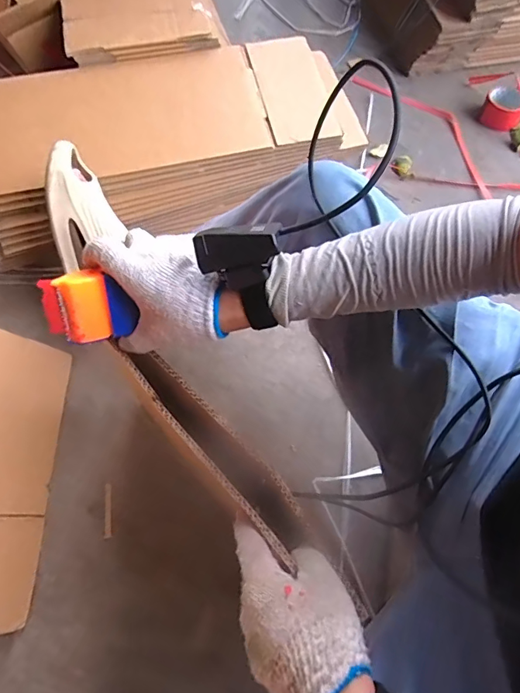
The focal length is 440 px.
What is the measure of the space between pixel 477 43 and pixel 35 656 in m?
1.349

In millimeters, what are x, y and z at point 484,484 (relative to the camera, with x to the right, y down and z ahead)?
(202, 124, 381)

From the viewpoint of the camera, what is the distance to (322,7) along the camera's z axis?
1092 millimetres

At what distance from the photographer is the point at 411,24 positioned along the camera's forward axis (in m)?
0.972

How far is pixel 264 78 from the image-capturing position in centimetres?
77.8

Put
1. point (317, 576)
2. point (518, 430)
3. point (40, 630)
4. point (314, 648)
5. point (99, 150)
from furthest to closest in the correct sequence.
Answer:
point (99, 150), point (40, 630), point (518, 430), point (317, 576), point (314, 648)

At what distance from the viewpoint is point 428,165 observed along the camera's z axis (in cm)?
89.3

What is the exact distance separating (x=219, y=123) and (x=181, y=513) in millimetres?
637

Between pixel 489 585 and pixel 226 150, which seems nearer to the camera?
pixel 489 585

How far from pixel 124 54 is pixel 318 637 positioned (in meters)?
0.924

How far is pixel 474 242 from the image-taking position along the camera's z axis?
313 mm

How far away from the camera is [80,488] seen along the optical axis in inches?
27.41

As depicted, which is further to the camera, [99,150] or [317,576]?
[99,150]

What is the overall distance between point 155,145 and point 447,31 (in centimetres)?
65.7

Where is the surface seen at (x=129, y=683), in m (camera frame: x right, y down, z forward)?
(-0.163, 0.434, 0.595)

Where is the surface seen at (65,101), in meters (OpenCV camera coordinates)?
(-0.315, -0.405, 0.759)

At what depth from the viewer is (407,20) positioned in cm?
96.3

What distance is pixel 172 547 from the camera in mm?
659

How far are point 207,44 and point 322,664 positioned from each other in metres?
0.930

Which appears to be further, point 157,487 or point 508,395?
point 157,487

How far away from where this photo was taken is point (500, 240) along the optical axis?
1.013ft

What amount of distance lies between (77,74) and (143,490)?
709mm

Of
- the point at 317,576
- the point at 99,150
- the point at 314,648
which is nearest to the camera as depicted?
the point at 314,648
